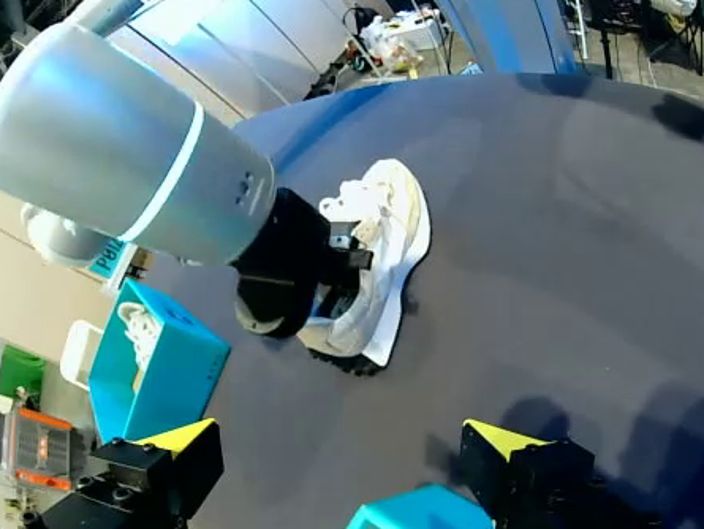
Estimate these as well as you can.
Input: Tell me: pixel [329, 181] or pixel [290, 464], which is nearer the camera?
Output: Pixel [290, 464].
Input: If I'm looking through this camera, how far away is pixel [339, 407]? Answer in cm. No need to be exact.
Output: 39 centimetres.
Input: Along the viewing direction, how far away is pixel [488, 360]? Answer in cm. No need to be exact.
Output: 32 centimetres.
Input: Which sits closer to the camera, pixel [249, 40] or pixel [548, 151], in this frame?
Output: Pixel [548, 151].
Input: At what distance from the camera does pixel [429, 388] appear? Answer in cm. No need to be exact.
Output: 34 centimetres.
